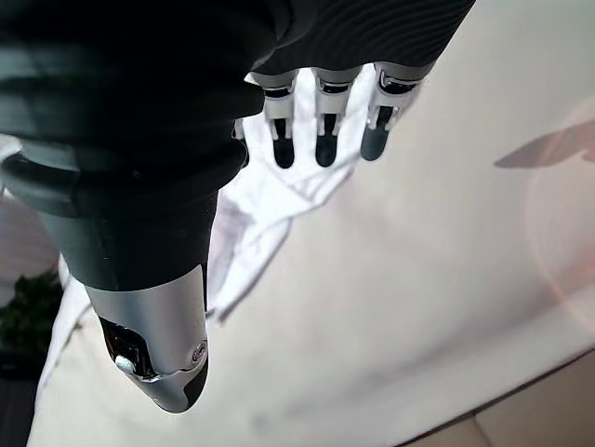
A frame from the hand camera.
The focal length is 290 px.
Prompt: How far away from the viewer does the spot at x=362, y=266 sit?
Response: 251 mm or so.

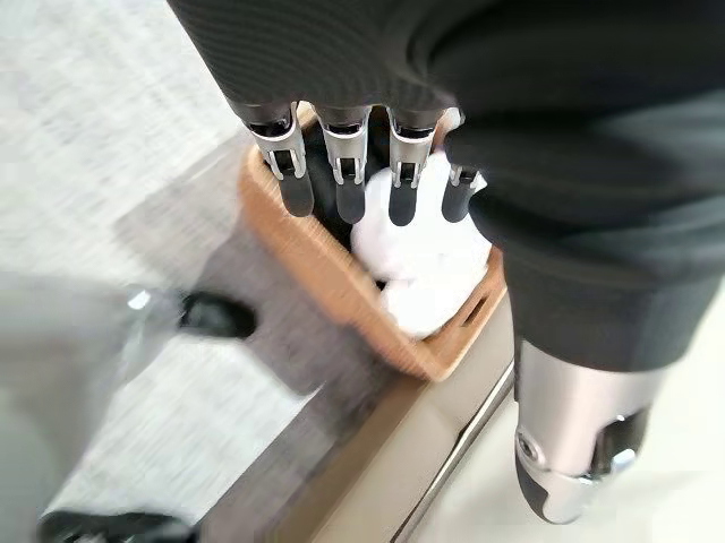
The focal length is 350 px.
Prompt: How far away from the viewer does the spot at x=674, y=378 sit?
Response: 441 mm or so.

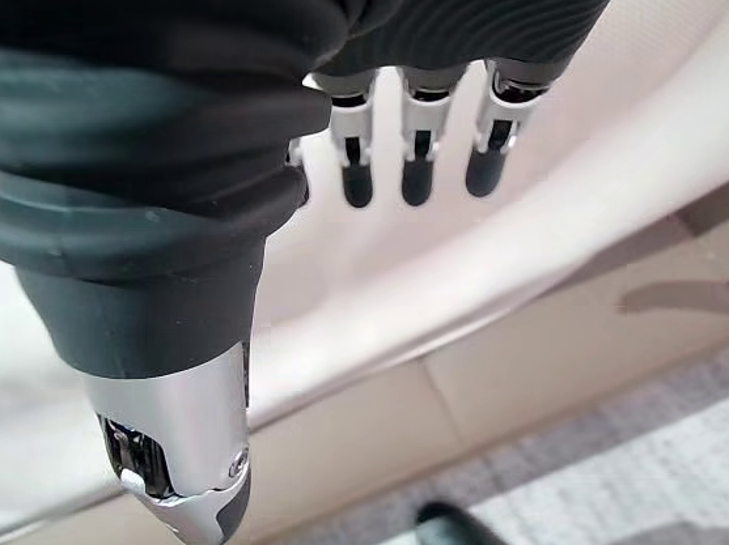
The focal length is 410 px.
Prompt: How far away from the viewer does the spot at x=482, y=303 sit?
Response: 298 mm or so.

